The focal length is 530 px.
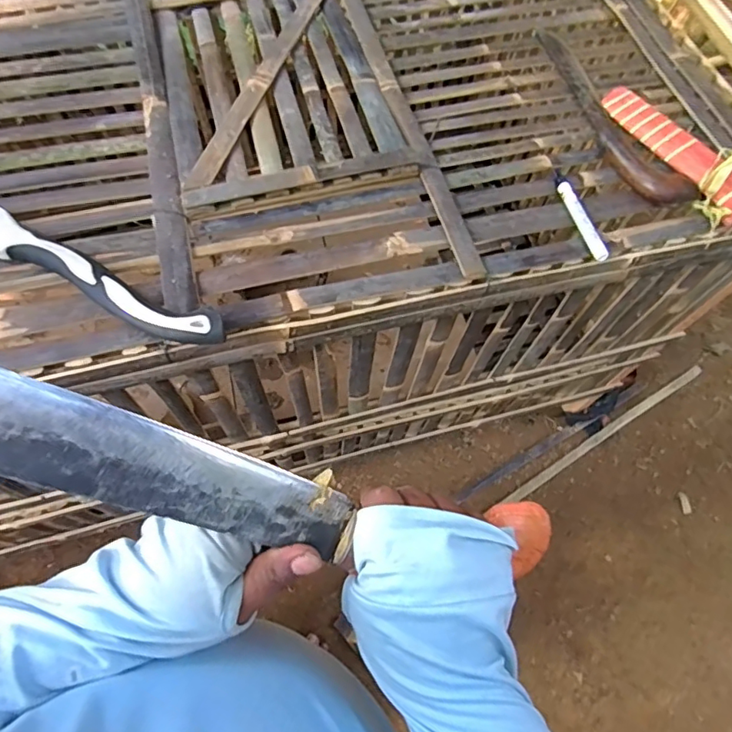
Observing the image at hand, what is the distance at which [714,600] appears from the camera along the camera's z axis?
4.329 feet

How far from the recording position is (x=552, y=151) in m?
0.730

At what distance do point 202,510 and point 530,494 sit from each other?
48.92 inches

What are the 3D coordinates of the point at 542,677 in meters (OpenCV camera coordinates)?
(0.406, 0.716, 1.215)

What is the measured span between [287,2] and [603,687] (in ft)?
4.975

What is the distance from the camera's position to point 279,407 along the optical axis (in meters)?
1.220

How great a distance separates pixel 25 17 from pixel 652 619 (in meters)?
1.728

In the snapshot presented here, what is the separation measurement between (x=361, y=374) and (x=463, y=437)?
2.411ft

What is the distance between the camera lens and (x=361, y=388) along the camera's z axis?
32.44 inches

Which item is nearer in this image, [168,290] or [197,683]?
[197,683]

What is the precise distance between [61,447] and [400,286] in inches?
16.82

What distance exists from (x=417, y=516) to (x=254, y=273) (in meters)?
0.395

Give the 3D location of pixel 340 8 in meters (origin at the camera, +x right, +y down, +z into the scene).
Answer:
(-0.040, -0.560, 0.829)

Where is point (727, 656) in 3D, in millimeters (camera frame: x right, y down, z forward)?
(877, 705, 1283)

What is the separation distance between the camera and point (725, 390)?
1.573m

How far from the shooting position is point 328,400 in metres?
0.842

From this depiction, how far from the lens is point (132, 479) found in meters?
0.266

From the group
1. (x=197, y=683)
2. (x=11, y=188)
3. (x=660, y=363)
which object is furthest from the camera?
(x=660, y=363)

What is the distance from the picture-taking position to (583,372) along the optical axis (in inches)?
43.38

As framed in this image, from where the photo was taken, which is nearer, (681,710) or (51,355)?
(51,355)

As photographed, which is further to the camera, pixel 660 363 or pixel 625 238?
pixel 660 363

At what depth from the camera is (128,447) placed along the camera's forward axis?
0.264m

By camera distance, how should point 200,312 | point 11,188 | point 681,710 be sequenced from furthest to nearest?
point 681,710 > point 11,188 > point 200,312
